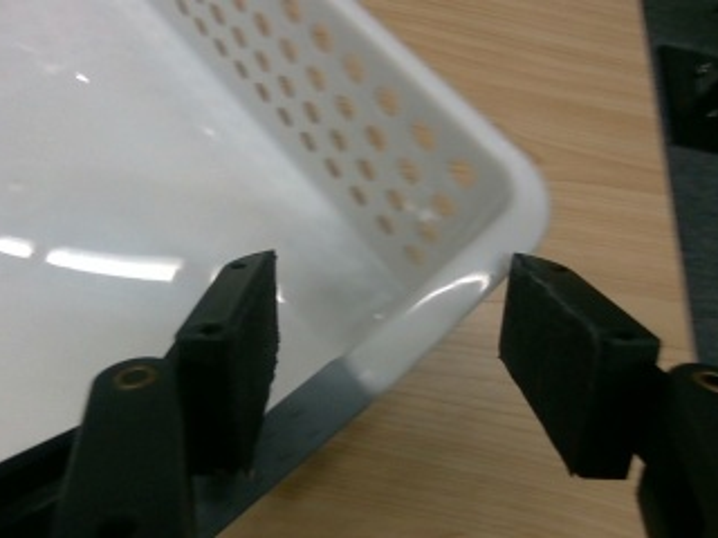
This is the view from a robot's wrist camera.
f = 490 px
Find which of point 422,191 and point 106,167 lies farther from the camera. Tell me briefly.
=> Of point 422,191 and point 106,167, the one sitting further away is point 106,167.
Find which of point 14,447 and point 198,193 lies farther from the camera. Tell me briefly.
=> Of point 14,447 and point 198,193, the one sitting further away is point 198,193.
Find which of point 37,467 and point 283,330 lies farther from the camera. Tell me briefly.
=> Of point 37,467 and point 283,330, the one sitting further away is point 283,330.
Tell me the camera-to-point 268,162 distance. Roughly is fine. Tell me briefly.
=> The distance between the lens and point 268,162 is 204 millimetres.
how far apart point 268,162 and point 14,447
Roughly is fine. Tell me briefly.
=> Straight-line distance, point 268,162 to point 14,447: 134 millimetres.
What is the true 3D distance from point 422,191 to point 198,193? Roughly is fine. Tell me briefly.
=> Going straight from point 422,191 to point 198,193 covers 92 millimetres.
